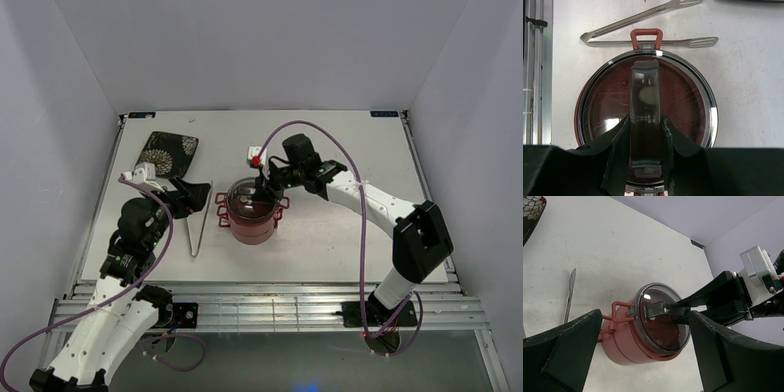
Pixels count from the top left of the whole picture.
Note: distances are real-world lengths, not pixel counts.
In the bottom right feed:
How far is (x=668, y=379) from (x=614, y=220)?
538 mm

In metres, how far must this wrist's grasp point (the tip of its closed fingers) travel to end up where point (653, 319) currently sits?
0.140

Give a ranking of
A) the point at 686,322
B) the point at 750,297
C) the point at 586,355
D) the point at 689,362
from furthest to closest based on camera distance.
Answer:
1. the point at 689,362
2. the point at 686,322
3. the point at 750,297
4. the point at 586,355

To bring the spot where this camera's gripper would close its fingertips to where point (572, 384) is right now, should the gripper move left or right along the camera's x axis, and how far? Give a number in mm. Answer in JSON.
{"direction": "left", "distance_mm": 43}

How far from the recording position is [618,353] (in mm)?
327

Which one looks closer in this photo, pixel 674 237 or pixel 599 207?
pixel 599 207

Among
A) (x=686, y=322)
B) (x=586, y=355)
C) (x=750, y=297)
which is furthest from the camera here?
(x=686, y=322)

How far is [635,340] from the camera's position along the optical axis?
0.271 m

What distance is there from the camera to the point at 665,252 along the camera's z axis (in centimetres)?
68.0

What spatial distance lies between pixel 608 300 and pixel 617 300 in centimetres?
2.7

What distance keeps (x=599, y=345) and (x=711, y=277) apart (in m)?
0.707

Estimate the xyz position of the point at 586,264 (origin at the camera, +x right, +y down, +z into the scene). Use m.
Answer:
(-0.171, -0.084, 0.425)

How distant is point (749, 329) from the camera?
75.4 centimetres

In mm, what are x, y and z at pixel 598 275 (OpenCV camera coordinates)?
(-142, -55, 434)

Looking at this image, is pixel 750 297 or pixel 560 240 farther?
pixel 560 240

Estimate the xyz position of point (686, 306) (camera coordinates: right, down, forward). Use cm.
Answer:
(6.8, 2.1, 30.5)

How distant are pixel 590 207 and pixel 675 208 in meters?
0.370

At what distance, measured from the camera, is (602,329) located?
37.8 centimetres

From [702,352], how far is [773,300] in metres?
0.232

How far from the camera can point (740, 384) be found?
0.224 ft

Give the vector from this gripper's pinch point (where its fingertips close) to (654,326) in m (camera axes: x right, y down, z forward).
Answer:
(0.013, 0.039, 0.135)

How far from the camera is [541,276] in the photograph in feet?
1.134

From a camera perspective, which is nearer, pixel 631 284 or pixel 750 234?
pixel 631 284

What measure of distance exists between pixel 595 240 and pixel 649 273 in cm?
20.2

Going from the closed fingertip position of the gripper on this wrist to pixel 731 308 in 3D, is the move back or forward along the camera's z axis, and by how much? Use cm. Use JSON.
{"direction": "forward", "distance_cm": 8.5}

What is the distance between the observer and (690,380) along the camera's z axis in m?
0.493

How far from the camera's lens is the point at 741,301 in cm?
23.2
